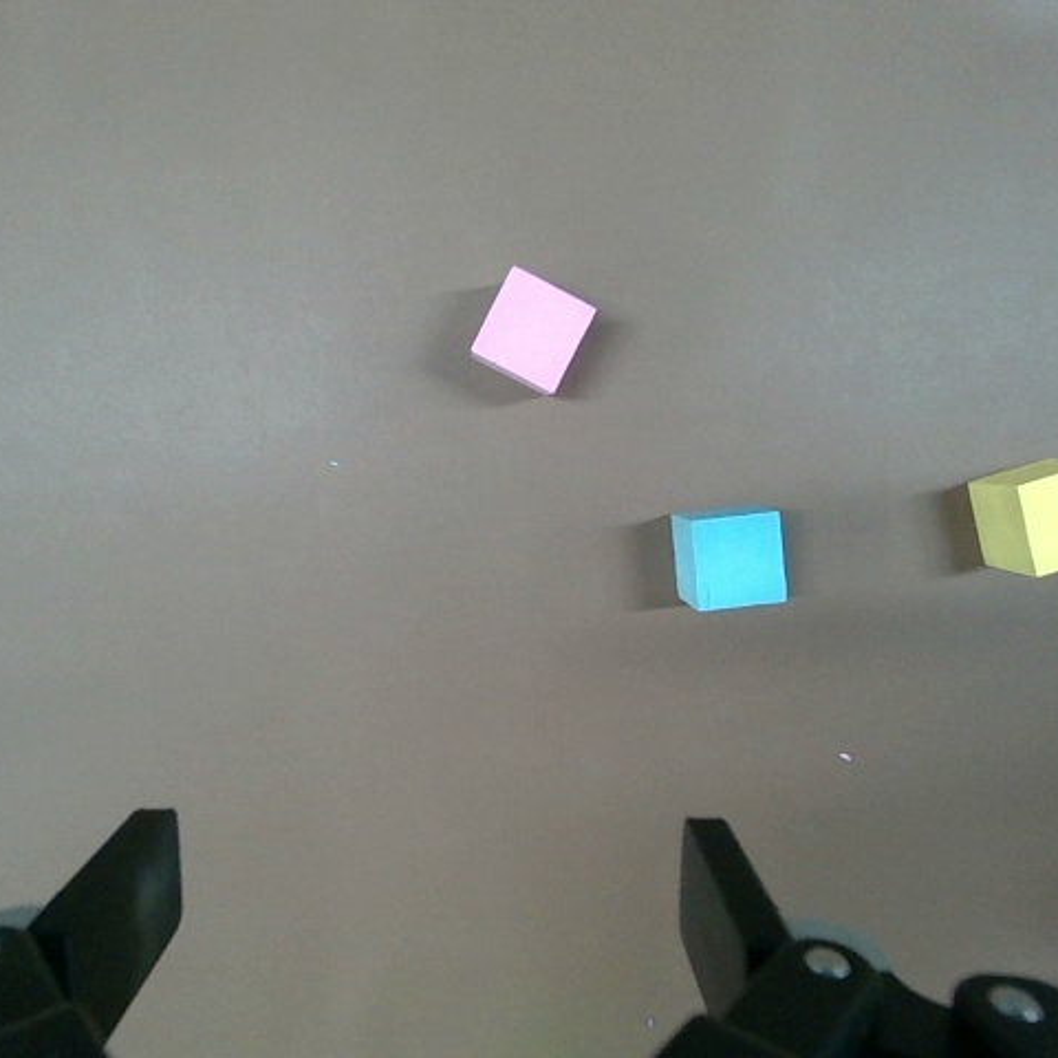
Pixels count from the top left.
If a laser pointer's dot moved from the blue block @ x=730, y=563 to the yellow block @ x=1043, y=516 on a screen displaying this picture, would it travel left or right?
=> right
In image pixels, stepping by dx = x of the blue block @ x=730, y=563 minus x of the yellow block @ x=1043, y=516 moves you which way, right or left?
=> left
